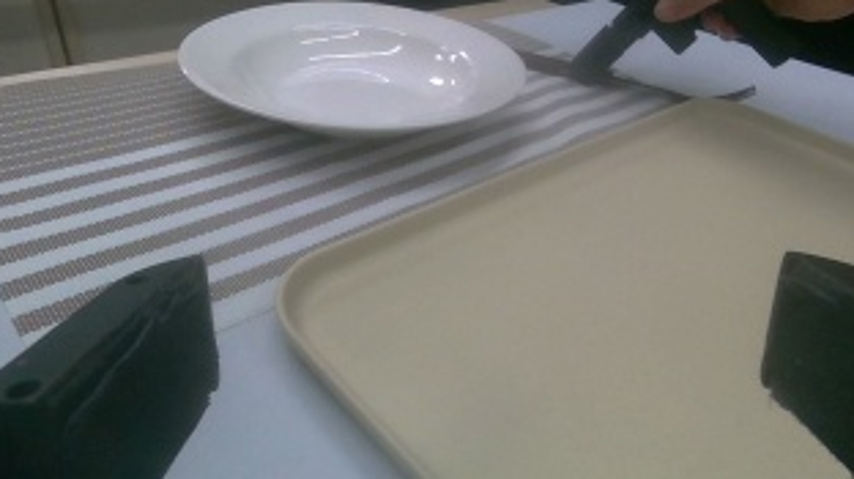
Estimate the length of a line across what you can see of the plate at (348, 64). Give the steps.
Real size ~ 20.5 cm
Edge pixels: (176, 56), (522, 83)
Apparent size = sqrt((522 - 176)**2 + (83 - 56)**2) = 347 px
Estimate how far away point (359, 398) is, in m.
0.190
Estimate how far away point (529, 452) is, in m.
0.190
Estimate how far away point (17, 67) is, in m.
1.267
